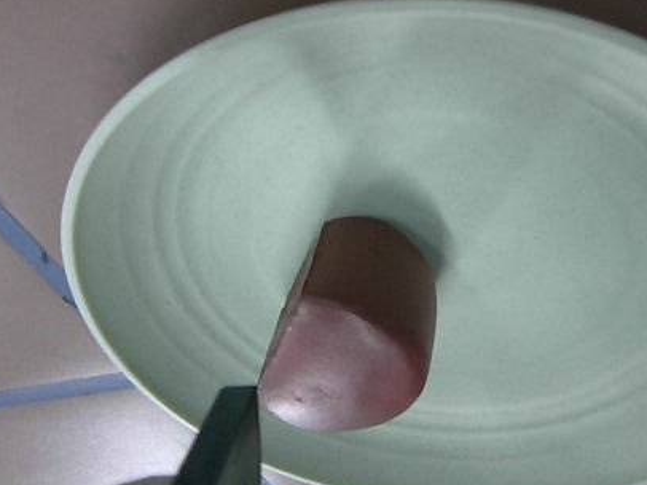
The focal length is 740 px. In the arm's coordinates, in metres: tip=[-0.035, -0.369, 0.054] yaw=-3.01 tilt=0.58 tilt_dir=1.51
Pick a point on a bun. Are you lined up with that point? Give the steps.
Bun: pixel (352, 326)
Going straight down, the gripper lands at: (466, 230)
Offset right in the image ≈ -0.025 m
Offset up in the image ≈ 0.000 m
Image right, in the arm's axes = (cos(yaw), sin(yaw)) = (cos(-3.01), sin(-3.01)) = (-0.991, -0.131)
Image up, in the arm's axes = (-sin(yaw), cos(yaw)) = (0.131, -0.991)
Move = offset right · image right + offset up · image up = -0.025 · (-0.991, -0.131) + 0.000 · (0.131, -0.991) = (0.025, 0.003) m
Goal = tip + move = (-0.035, -0.369) + (0.025, 0.003) = (-0.010, -0.366) m
Length of the move = √(0.025² + 0.003²) = 0.025 m
Lined up (within 0.02 m)? 0.025 ≥ 0.02, so no
